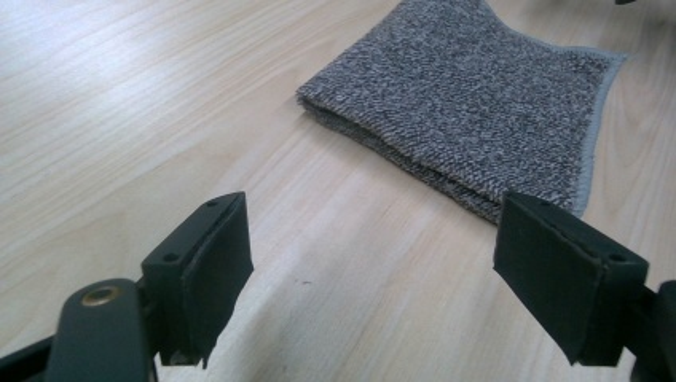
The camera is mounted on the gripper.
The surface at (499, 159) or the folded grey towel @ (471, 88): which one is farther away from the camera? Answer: folded grey towel @ (471, 88)
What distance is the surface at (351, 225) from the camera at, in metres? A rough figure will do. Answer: 0.16
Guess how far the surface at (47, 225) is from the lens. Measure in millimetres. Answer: 139
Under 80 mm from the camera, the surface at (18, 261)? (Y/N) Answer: N
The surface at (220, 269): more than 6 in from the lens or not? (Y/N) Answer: N
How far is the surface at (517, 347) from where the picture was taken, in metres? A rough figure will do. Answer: 0.14
